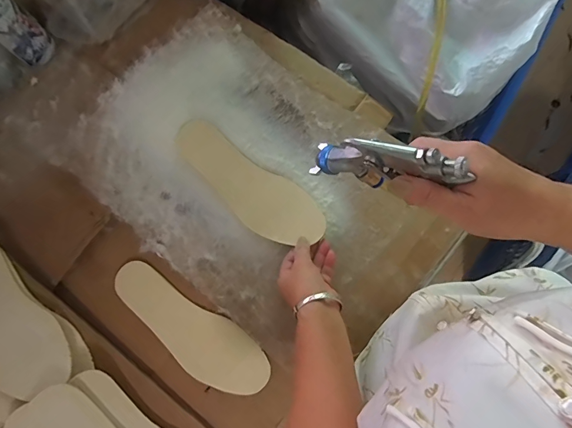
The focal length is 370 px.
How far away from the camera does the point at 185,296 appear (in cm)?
55.1

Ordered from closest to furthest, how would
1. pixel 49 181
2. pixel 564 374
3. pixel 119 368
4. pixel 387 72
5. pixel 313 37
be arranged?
pixel 564 374, pixel 119 368, pixel 49 181, pixel 387 72, pixel 313 37

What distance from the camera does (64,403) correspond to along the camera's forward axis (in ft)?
1.517

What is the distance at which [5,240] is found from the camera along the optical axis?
1.850ft

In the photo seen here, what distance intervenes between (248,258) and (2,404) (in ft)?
1.146

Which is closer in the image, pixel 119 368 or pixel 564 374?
pixel 564 374

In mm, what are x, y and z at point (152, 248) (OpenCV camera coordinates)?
(-199, 52, 548)

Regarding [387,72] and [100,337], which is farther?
[387,72]

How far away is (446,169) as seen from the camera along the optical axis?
26.6 centimetres

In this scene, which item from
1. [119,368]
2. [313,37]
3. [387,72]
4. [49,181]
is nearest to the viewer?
[119,368]

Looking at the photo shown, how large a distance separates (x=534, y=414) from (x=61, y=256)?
0.596 m

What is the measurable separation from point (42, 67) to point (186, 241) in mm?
416

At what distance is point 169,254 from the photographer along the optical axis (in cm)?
54.8

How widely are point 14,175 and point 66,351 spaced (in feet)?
0.990

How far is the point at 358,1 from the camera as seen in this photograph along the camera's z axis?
2.066ft

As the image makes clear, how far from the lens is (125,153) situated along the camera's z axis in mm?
567

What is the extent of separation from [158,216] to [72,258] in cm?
14.6

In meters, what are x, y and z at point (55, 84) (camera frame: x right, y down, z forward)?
(-0.393, -0.220, 0.627)

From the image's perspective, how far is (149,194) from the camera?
1.841 ft

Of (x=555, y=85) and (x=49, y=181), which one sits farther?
(x=555, y=85)

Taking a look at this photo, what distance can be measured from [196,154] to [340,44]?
0.345 metres

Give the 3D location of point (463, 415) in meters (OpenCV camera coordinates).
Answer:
(0.109, 0.125, 0.227)

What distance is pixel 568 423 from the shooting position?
20.0 centimetres
